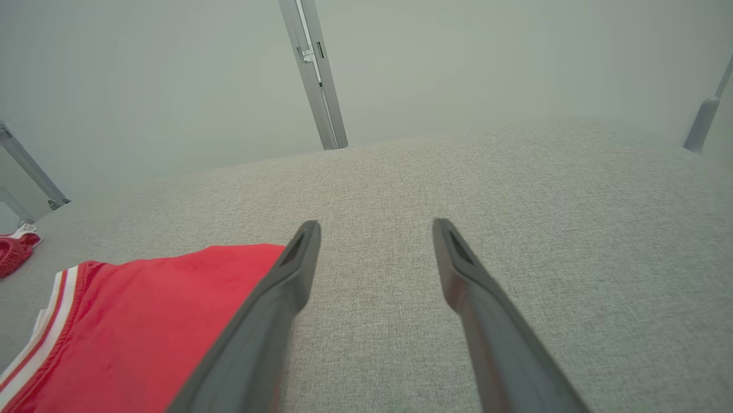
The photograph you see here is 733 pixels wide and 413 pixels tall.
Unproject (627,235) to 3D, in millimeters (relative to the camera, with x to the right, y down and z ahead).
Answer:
(202, 22, 214)

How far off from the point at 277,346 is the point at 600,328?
193mm

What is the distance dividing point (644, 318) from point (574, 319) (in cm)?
4.0

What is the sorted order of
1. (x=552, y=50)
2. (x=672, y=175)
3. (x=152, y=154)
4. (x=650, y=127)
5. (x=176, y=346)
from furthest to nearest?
(x=152, y=154), (x=650, y=127), (x=552, y=50), (x=672, y=175), (x=176, y=346)

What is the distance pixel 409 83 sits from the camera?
2.283 feet

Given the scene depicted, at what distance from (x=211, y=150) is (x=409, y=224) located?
77.0cm

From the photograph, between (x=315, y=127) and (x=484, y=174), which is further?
(x=315, y=127)

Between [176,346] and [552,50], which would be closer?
[176,346]

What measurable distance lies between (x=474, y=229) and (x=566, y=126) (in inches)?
10.74

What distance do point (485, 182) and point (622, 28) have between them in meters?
0.639

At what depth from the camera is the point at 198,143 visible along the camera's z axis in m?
0.811

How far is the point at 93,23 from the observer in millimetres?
637

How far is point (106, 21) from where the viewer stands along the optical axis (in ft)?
2.081

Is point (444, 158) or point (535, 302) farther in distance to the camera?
point (444, 158)

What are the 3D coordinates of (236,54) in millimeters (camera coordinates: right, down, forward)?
(-312, -365, 671)

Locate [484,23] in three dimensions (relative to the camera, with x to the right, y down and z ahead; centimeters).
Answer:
(26.0, -40.2, 61.2)

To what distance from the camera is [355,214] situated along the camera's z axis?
29.1cm

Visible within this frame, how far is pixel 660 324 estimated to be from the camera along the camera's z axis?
0.160 m

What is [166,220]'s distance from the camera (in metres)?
0.359

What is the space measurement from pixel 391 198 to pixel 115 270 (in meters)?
0.264

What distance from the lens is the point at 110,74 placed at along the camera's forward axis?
70.6 centimetres

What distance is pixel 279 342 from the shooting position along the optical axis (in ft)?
0.228

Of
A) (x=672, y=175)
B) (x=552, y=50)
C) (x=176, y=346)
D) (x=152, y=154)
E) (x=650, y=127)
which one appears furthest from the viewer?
(x=152, y=154)
